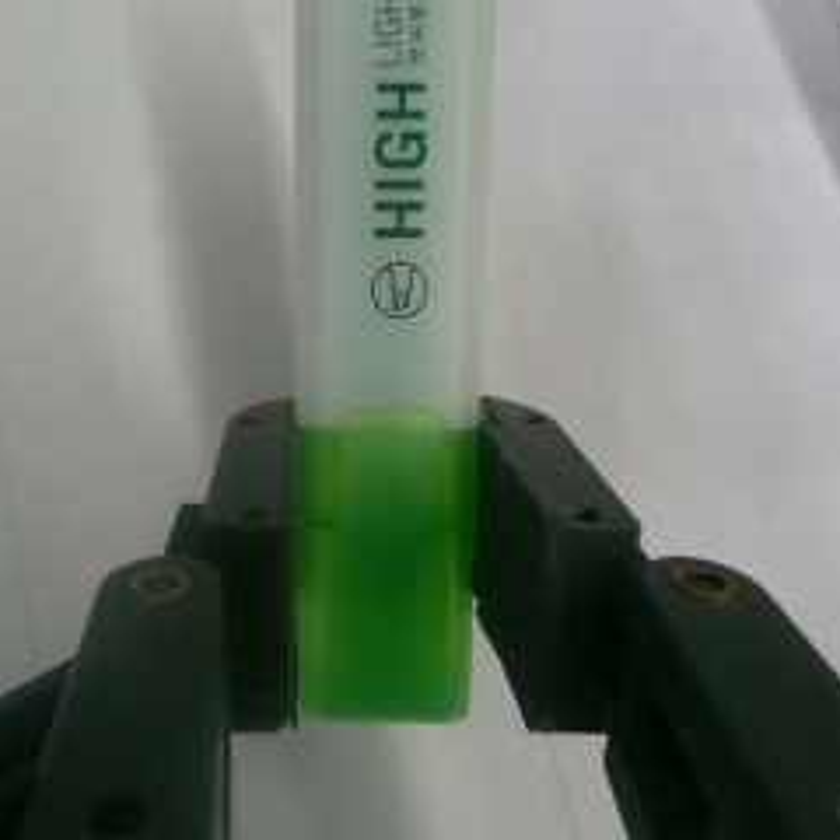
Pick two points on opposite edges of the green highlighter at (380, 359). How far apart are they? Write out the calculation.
Real size ≈ 1.9 cm
Endpoints: (300, 359), (478, 360)
Size in pixels = √((478 - 300)² + (360 - 359)²) = 178 px
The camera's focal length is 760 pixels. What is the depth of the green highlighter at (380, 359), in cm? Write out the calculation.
Depth = focal length × real size / size in pixels = 760 × 1.9 / 178 = 8.1 cm
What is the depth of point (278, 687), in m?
0.074
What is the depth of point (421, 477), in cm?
8.2
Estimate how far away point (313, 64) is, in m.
0.079
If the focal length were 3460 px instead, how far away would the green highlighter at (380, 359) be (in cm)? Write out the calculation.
Depth = focal length × real size / size in pixels = 3460 × 1.9 / 178 = 36.9 cm
